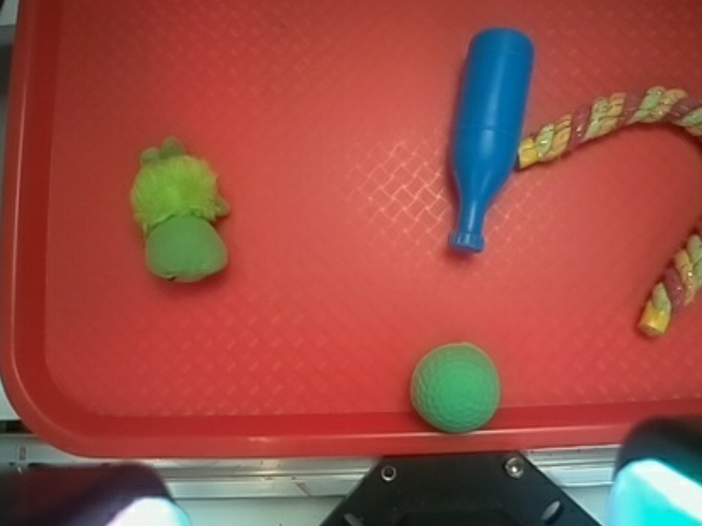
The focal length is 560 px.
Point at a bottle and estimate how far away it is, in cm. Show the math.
Pixel: (488, 131)
Edge pixels: (467, 253), (504, 30)
Size in pixels = sqrt((504 - 467)^2 + (253 - 30)^2) = 226 px
True size: about 11.0 cm
Depth = focal length * true size / size in pixels = 560 * 11.0 / 226 = 27.3 cm
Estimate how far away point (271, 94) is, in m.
0.293
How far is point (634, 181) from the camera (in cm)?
29.3
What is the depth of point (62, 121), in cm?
29.3
